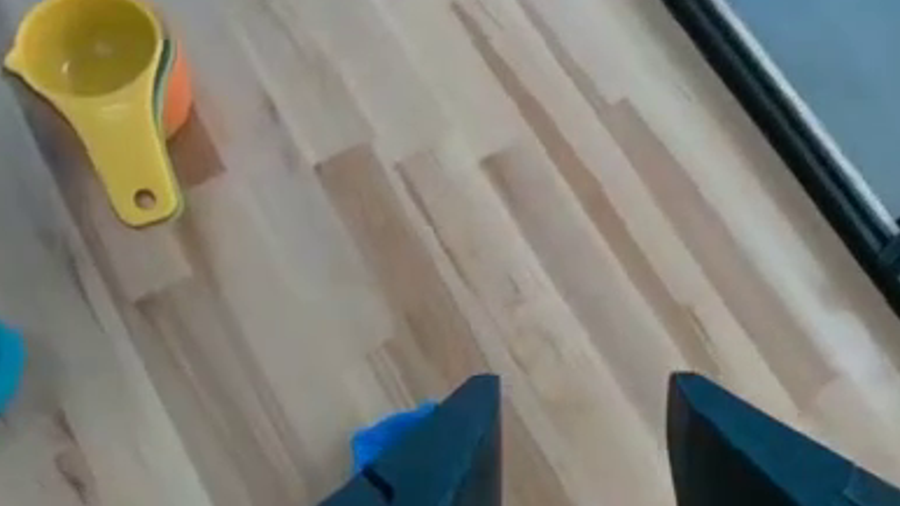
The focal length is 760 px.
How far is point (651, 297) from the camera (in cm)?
46.5
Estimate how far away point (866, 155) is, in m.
1.559
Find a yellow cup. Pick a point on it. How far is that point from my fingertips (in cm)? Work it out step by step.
Where the fingertips would meet: pixel (595, 406), depth ≈ 10.9 cm
Yellow cup: pixel (96, 59), depth ≈ 42.8 cm
Ahead = object depth - fingertip depth = 42.8 - 10.9 = 31.9 cm
Right of the fingertips ≈ -25.3 cm
Down from the fingertips ≈ -14.3 cm
Distance = sqrt(ahead^2 + right^2 + down^2) = sqrt(31.9^2 + (-25.3)^2 + (-14.3)^2) = 43.2 cm
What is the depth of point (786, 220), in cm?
49.7
